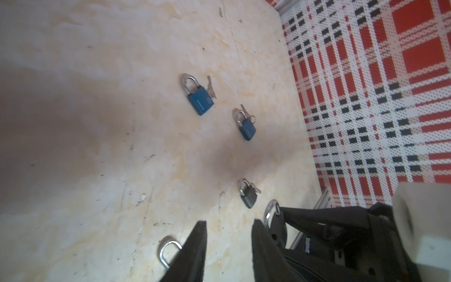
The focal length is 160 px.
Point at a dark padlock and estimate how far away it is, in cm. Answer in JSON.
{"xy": [248, 189], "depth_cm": 31.5}
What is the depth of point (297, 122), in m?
0.572
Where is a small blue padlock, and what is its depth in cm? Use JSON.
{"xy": [248, 129], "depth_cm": 34.1}
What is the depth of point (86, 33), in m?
0.181
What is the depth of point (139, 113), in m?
0.207
